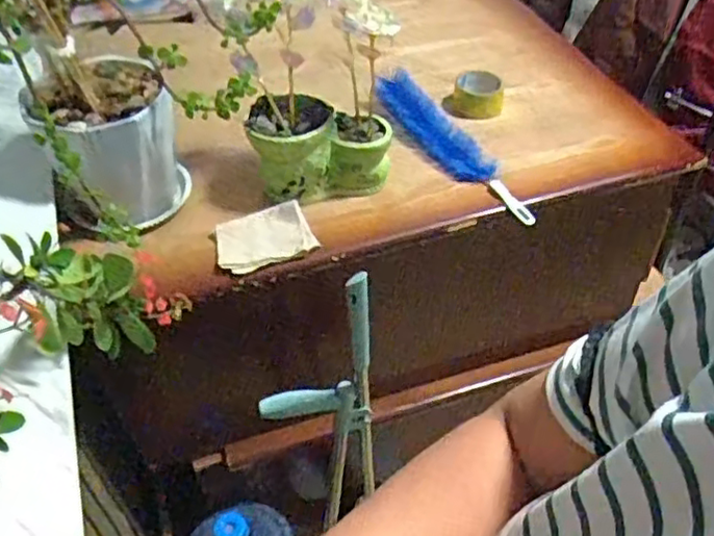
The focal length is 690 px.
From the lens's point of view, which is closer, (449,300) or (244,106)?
(244,106)

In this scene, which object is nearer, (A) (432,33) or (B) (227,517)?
(B) (227,517)

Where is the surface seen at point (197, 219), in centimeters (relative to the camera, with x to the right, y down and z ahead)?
(-22.7, -6.9, 101.4)

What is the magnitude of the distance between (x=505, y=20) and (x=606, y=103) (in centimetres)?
30.6

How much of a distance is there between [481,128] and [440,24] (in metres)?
0.354

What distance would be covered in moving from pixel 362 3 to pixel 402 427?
730 millimetres

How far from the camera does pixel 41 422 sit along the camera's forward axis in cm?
67.7

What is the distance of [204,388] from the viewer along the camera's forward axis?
3.687 ft

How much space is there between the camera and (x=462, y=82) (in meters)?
1.164

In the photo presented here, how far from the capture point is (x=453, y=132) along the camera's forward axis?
1.114m

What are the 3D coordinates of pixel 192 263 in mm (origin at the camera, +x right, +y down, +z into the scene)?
(-212, -5, 919)

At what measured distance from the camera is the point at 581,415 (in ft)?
1.126

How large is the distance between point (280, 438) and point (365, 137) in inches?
20.77

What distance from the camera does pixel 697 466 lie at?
0.772 feet

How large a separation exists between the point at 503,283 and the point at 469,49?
1.589 ft

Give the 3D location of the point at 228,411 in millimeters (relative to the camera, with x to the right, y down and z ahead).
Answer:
(-209, 237, 1148)

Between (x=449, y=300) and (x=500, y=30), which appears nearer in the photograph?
(x=449, y=300)

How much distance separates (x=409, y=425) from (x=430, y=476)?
89.2cm

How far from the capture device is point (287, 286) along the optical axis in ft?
3.137

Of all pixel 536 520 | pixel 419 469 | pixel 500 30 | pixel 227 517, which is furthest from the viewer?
pixel 500 30

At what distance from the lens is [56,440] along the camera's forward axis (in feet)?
2.173

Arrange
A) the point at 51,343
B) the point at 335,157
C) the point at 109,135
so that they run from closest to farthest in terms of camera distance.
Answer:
the point at 51,343, the point at 109,135, the point at 335,157

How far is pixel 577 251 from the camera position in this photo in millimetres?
1146
